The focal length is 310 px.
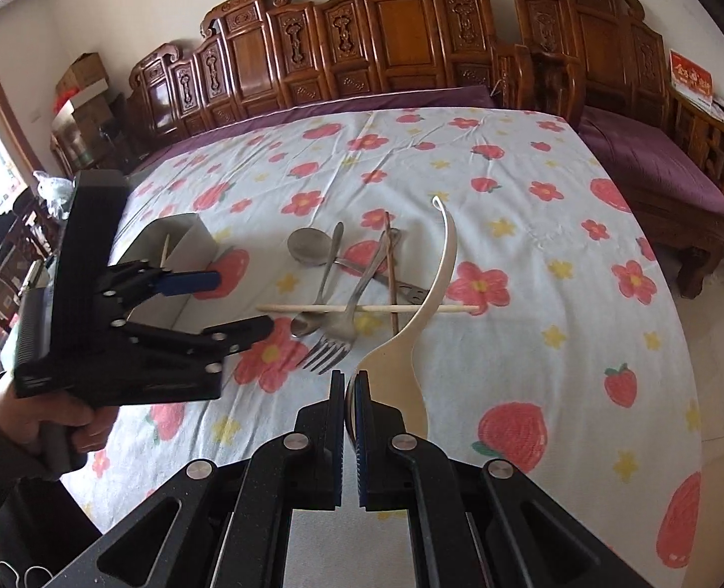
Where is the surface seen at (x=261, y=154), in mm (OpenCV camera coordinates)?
(-195, -277, 540)

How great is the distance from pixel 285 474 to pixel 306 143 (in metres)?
0.566

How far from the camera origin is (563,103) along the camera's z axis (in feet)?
1.818

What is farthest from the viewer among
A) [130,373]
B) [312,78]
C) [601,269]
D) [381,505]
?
[312,78]

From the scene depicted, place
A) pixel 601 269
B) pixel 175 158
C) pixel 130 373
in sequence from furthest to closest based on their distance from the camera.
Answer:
pixel 175 158
pixel 601 269
pixel 130 373

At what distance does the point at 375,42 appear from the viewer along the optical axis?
3.021 ft

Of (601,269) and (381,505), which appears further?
(601,269)

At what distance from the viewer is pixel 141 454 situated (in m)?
0.197

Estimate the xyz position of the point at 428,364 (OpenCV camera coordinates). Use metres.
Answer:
(0.048, 0.050, 0.213)

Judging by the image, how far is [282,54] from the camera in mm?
1024

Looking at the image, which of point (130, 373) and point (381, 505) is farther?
point (130, 373)

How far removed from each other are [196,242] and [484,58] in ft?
3.874

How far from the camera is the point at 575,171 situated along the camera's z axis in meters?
0.333

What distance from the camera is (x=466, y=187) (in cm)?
33.8

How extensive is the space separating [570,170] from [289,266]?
1.301 ft

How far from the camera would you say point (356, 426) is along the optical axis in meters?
0.088

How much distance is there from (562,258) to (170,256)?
39.1cm

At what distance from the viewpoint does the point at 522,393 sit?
0.183 metres

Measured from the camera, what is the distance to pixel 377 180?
37.9 cm

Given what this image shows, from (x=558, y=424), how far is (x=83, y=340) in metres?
0.276

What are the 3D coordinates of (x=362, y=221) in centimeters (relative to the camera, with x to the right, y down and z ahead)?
(0.0, -7.9, 33.0)

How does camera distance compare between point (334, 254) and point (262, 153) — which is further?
point (262, 153)

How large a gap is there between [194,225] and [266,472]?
12.69 inches
